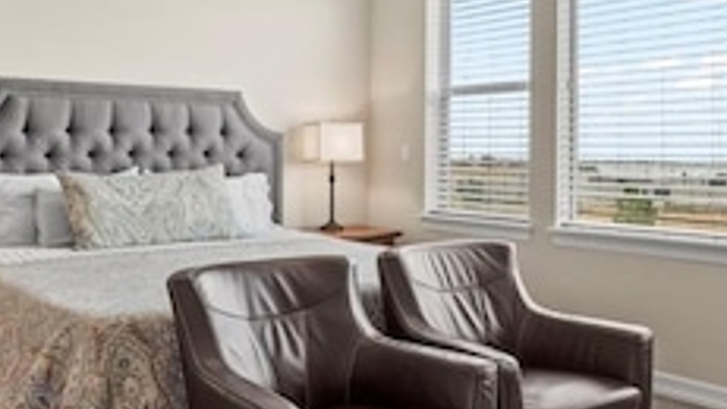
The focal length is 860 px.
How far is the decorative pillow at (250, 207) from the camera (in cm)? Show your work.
Edge pixels: (250, 173), (250, 235)
Actual span: about 34.6 cm
Span in pixels = 235 - 173 = 62 px
Depth = focal length * actual span / span in pixels = 860 * 34.6 / 62 = 479.9 cm
